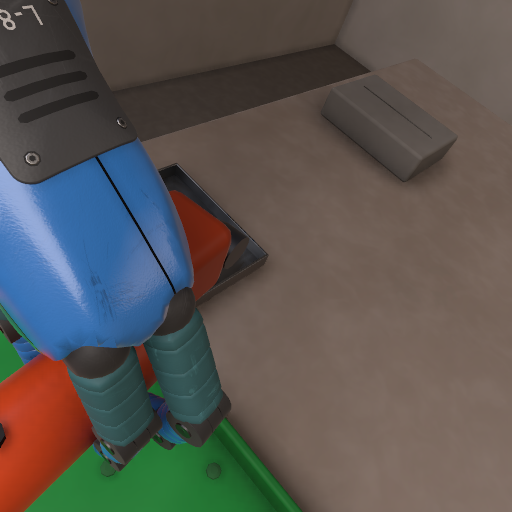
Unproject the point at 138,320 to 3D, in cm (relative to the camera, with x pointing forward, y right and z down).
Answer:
(10.7, -2.8, 1.6)

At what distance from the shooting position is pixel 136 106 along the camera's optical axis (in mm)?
1759

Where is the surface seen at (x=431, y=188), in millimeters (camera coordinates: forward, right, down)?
(678, 269, -104)

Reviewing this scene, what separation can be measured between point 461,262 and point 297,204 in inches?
9.21

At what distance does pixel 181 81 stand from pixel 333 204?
1.61 m

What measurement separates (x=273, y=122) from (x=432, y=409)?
44.4 cm

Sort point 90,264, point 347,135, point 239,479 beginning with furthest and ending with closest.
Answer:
point 347,135
point 239,479
point 90,264

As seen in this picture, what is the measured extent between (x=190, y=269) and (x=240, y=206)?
414 mm

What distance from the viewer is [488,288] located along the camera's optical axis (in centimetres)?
57.1

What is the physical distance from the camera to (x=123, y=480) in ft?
1.04

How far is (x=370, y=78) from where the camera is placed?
2.417 feet

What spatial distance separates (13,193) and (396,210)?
1.905 ft

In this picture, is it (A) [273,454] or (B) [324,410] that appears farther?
(B) [324,410]

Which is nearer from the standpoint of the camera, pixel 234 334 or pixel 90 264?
pixel 90 264

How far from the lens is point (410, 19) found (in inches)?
92.03

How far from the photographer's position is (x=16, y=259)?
0.315 ft

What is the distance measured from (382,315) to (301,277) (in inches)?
3.91

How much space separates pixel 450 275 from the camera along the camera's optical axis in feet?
1.85

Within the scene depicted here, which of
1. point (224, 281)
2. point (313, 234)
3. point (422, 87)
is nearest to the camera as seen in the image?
point (224, 281)

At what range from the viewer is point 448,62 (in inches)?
90.42

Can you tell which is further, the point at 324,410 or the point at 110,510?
the point at 324,410

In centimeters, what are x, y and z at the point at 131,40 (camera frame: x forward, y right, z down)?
(166.5, -46.9, -81.2)

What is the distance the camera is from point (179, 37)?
181.7cm
